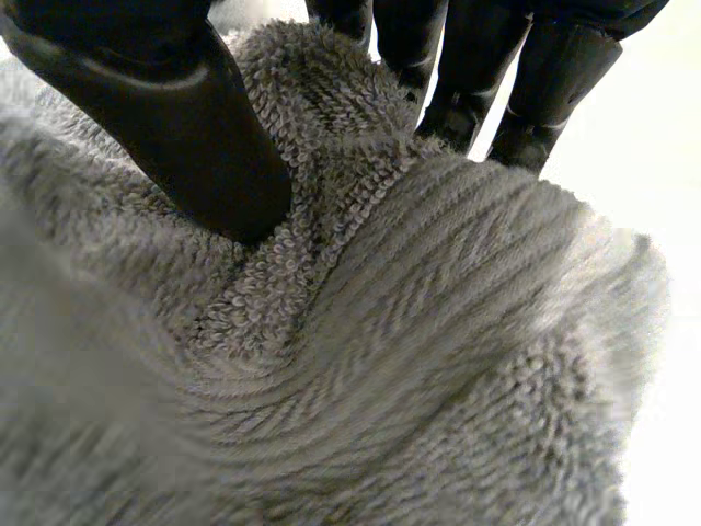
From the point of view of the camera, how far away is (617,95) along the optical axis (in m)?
0.58

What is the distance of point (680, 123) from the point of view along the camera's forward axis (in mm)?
557

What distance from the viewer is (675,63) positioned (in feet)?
1.76

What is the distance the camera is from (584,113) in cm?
60.7

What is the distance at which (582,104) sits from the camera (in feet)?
1.98

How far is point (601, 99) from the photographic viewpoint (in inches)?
23.20
